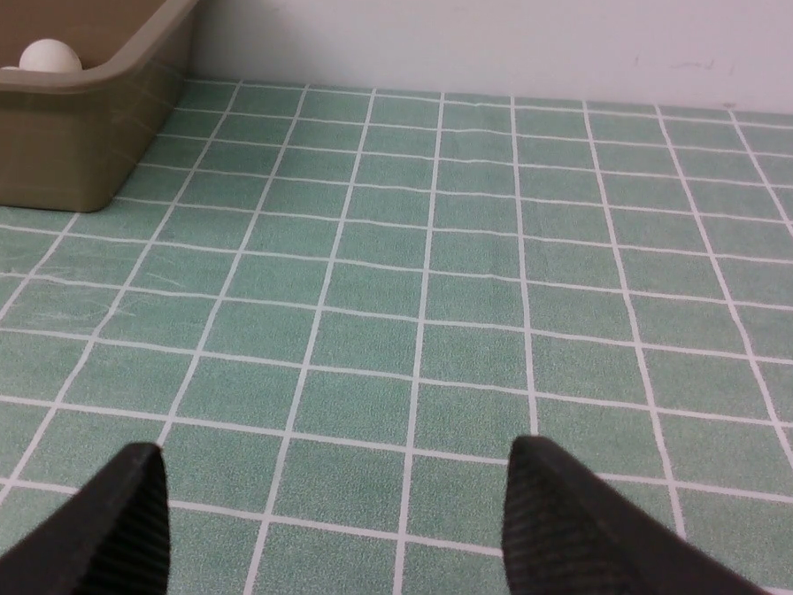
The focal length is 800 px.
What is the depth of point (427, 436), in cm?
31.6
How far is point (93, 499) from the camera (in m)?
0.09
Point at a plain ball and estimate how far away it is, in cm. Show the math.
Position in the image: (49, 56)
Edges: (21, 55), (77, 55)
Span in the image = 77 - 21 = 56 px
Real span ≈ 3.5 cm
Depth = focal length · real span / span in the image = 800 · 3.5 / 56 = 50.0 cm
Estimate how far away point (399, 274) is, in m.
0.40
